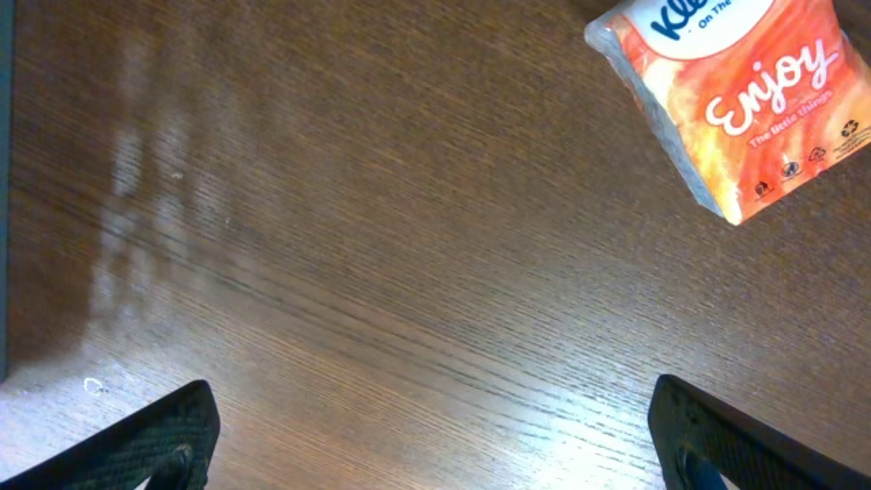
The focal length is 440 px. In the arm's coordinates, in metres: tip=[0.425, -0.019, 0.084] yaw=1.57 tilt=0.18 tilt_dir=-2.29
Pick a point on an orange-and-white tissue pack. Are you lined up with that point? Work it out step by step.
Orange-and-white tissue pack: pixel (742, 70)
Going straight down, the gripper lands at: (465, 255)
Error right in the picture ≈ 0.074 m
Error up in the picture ≈ 0.070 m
Picture right, in the arm's axes = (cos(yaw), sin(yaw)) = (cos(1.57), sin(1.57)) = (0.001, 1.000)
Picture up, in the arm's axes = (-sin(yaw), cos(yaw)) = (-1.000, 0.001)
Move = error right × picture right + error up × picture up = 0.074 × (0.001, 1.000) + 0.070 × (-1.000, 0.001) = (-0.070, 0.074) m
Target = tip + move = (0.425, -0.019) + (-0.070, 0.074) = (0.355, 0.055) m
Distance to move = √((-0.070)² + 0.074²) = 0.102 m
Lined up (within 0.02 m)? 0.102 ≥ 0.02, so no
